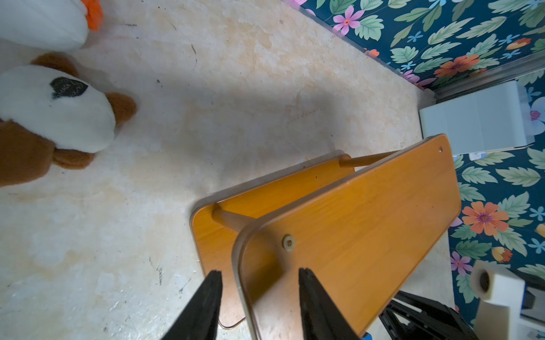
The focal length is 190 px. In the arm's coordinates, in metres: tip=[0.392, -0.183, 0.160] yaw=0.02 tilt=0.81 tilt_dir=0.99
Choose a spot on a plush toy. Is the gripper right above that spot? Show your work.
Plush toy: pixel (59, 118)
Spot straight below the gripper: (263, 278)
Offset right in the image: about -0.117 m
Offset up in the image: about 0.096 m
Image right, in the arm's axes = (cos(yaw), sin(yaw)) = (cos(0.02), sin(0.02)) = (1.000, 0.020)
Image up, in the arm's axes = (-sin(yaw), cos(yaw)) = (-0.020, 1.000)
Move = offset right * image right + offset up * image up = -0.117 * (1.000, 0.020) + 0.096 * (-0.020, 1.000) = (-0.119, 0.094) m
New position = tip + move = (0.392, -0.183) + (-0.119, 0.094) = (0.273, -0.089) m
Distance to move = sqrt((-0.119)^2 + 0.094^2) = 0.152 m
Lined up (within 0.02 m)? 0.152 >= 0.02, so no
